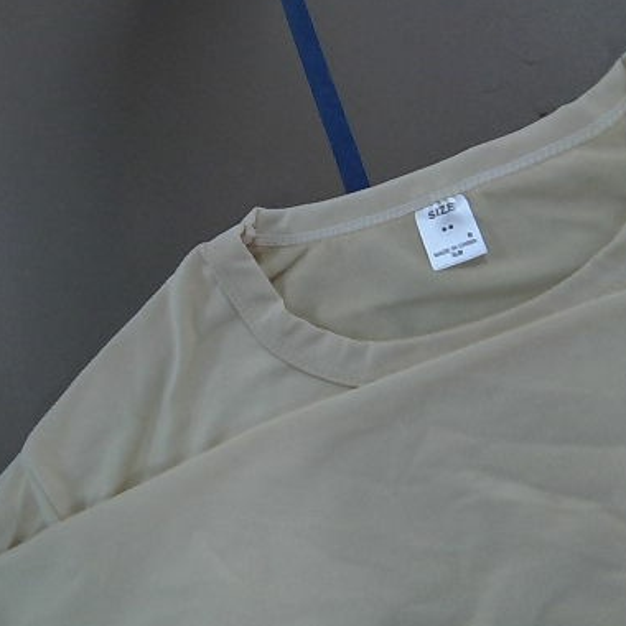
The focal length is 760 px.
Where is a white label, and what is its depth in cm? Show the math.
Location: (450, 234)
Opposite edges: (438, 202), (461, 262)
Size in the image = √((461 − 438)² + (262 − 202)²) = 64 px
True size ≈ 2.5 cm
Depth = focal length × true size / size in the image = 760 × 2.5 / 64 = 29.7 cm
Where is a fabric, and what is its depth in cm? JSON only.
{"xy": [333, 439], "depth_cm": 28.8}
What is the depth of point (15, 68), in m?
0.404
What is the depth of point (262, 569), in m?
0.287
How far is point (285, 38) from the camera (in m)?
0.341
